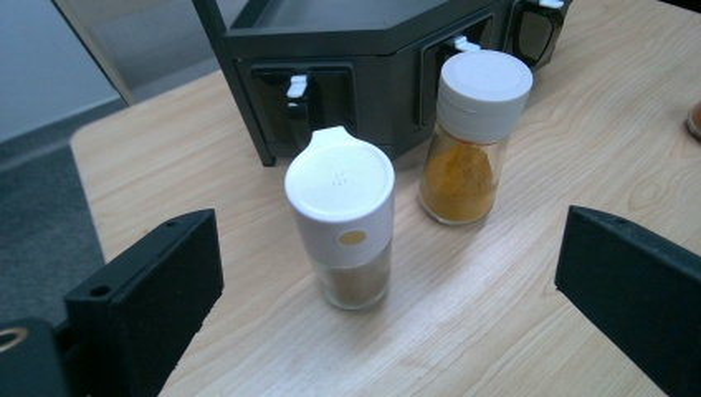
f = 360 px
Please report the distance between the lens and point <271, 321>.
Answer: 13.7 inches
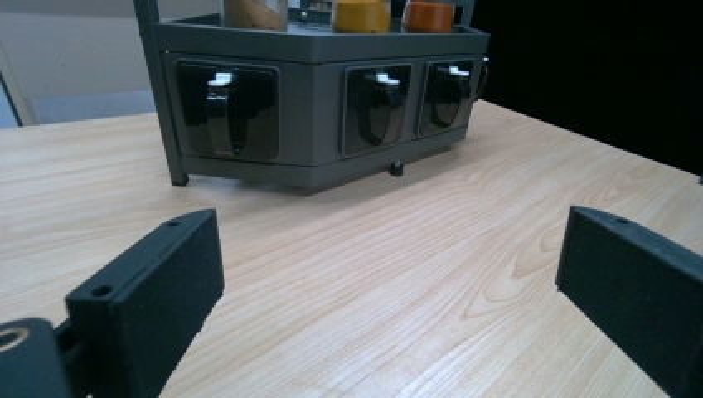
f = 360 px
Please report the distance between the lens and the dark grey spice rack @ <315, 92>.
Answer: 13.2 inches
